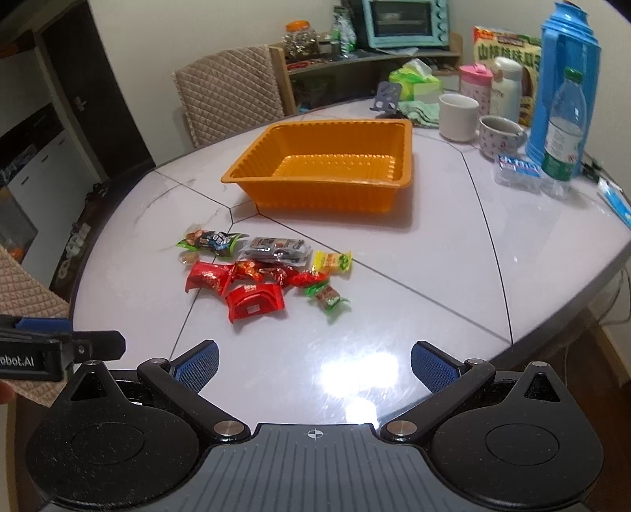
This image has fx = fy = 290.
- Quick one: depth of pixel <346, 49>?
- 1119 millimeters
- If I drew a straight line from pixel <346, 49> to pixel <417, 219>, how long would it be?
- 1237 millimeters
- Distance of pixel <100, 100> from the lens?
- 1942 millimeters
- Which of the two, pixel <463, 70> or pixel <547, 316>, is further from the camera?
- Pixel <463, 70>
